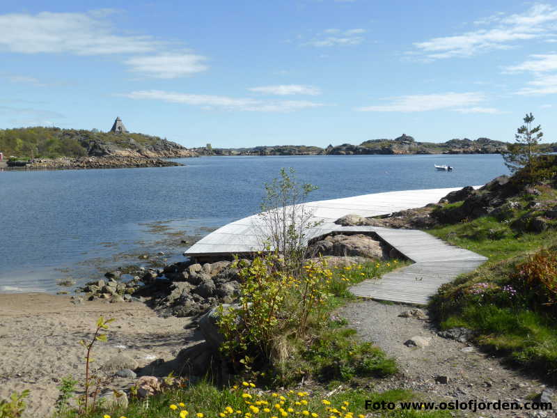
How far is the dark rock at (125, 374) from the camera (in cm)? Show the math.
Edges: (115, 373), (137, 375)
Actual span ≈ 32.2 cm
Apparent span = √((137 − 115)² + (375 − 373)²) = 22 px
Focal length ≈ 480 px
Distance from the camera = focal length × actual span / apparent span = 480 × 32.2 / 22 = 702.5 cm
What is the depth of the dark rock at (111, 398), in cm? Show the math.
Edges: (97, 399), (128, 399)
Actual span ≈ 35.6 cm
Apparent span = 128 − 97 = 31 px
Distance from the camera = focal length × actual span / apparent span = 480 × 35.6 / 31 = 551.2 cm
